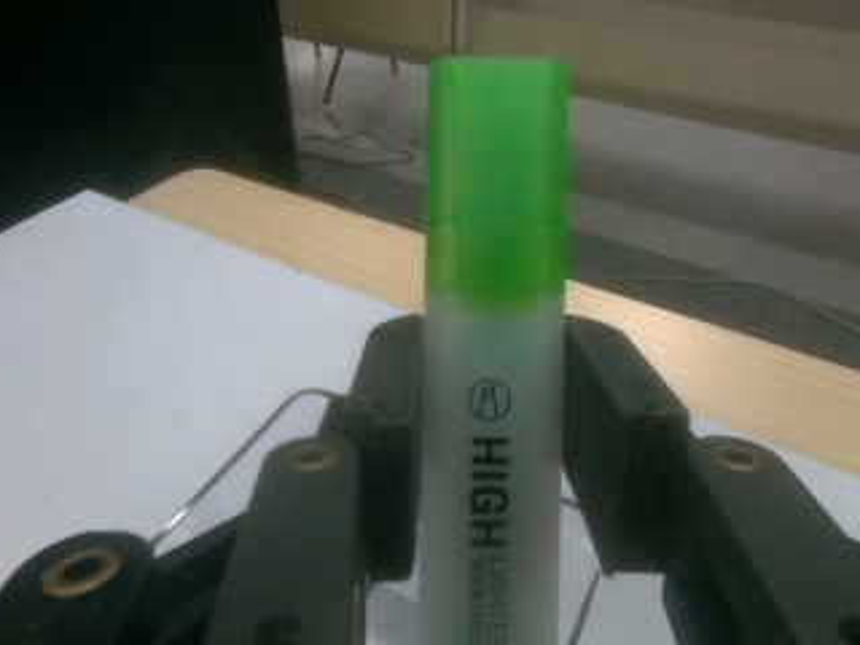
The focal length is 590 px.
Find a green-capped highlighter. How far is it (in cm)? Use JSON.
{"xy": [498, 98], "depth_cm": 7.8}
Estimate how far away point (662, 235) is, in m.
1.601
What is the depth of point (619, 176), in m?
1.844
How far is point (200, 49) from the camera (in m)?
1.117
